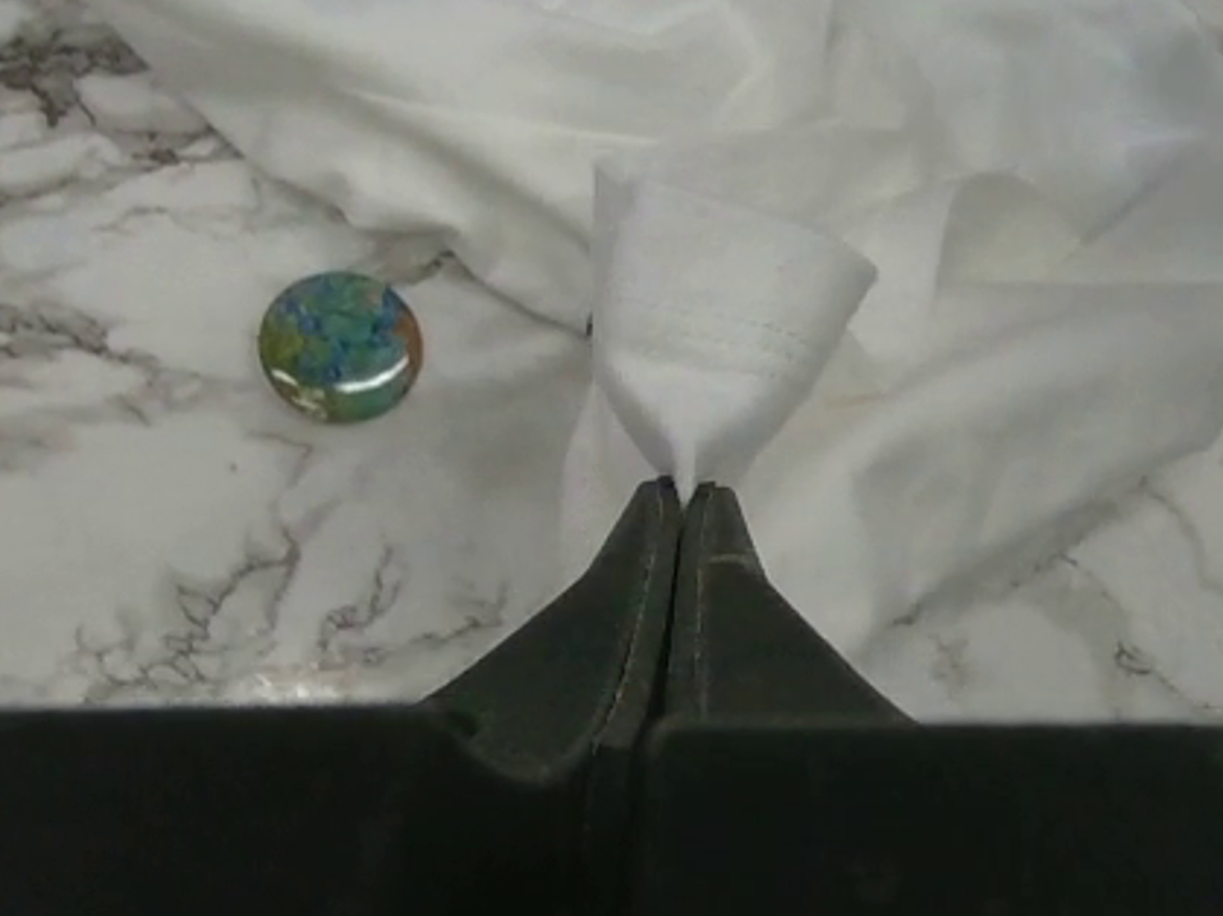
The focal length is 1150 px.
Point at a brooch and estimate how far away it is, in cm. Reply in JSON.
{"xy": [340, 348], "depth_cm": 31.6}
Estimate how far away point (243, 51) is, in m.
0.303
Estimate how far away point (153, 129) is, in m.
0.330
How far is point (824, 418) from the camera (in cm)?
30.5
